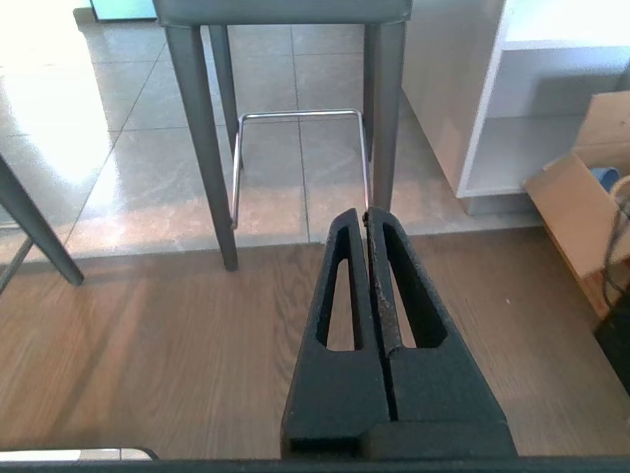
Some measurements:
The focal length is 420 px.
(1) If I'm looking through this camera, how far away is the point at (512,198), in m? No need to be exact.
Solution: 1.11 meters
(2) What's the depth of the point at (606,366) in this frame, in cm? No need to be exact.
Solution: 80 centimeters
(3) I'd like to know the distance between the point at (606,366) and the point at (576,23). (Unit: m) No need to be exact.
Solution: 0.69 meters
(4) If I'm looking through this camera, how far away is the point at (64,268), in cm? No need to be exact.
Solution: 96 centimeters
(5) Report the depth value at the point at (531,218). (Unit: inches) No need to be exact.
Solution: 44 inches
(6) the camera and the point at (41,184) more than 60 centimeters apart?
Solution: yes
